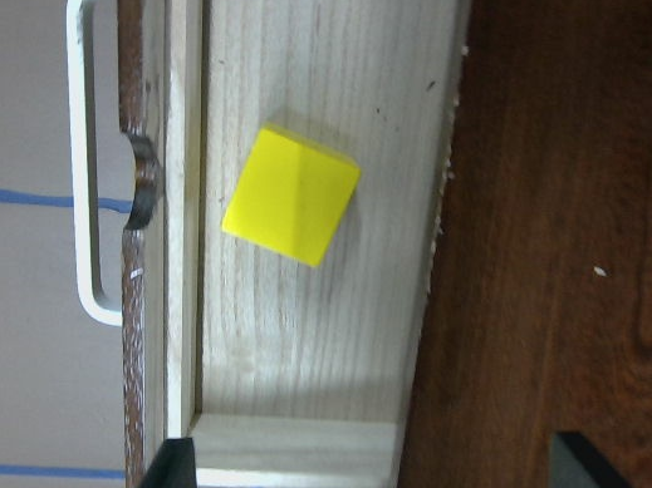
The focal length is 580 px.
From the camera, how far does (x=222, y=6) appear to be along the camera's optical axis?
0.912ft

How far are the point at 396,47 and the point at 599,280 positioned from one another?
14.5 centimetres

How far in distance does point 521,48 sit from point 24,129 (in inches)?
13.76

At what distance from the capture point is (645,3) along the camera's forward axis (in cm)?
20.8

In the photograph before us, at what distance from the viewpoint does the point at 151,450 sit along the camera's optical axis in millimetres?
279

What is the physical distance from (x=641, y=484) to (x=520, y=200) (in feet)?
0.503

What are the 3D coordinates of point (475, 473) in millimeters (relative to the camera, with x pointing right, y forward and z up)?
(67, 261, -102)

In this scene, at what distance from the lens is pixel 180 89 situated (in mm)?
251

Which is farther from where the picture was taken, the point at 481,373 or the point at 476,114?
the point at 481,373

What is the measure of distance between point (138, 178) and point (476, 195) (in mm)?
141

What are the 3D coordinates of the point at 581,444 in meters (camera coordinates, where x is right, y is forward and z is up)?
(0.059, 0.136, -0.047)

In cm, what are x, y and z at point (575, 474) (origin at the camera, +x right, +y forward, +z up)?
(5.5, 13.0, -5.1)

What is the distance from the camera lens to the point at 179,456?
0.135 m

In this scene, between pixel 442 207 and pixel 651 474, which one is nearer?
pixel 442 207

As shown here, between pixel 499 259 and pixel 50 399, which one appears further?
pixel 50 399

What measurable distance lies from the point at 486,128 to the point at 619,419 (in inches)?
5.73

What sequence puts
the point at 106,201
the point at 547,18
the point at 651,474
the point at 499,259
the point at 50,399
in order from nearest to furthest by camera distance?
1. the point at 547,18
2. the point at 499,259
3. the point at 651,474
4. the point at 106,201
5. the point at 50,399

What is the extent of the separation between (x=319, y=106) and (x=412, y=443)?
167 mm

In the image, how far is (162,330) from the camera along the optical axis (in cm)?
28.0

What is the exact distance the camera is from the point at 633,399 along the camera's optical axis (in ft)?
0.838

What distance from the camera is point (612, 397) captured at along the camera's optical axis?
0.834 feet

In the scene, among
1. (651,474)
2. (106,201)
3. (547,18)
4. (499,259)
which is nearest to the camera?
(547,18)

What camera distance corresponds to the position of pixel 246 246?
0.313 meters
